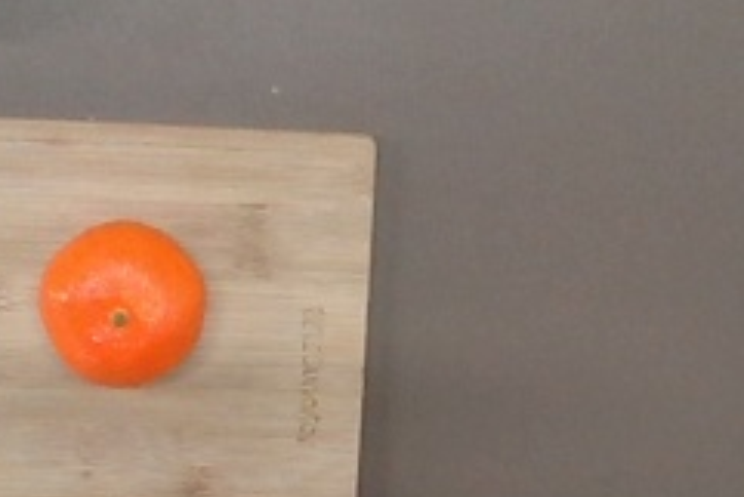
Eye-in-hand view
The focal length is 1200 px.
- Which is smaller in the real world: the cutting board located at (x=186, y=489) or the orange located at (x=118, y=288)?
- the orange
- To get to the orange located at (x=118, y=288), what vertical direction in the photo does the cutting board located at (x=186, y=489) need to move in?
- up
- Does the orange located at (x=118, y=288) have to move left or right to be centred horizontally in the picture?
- right
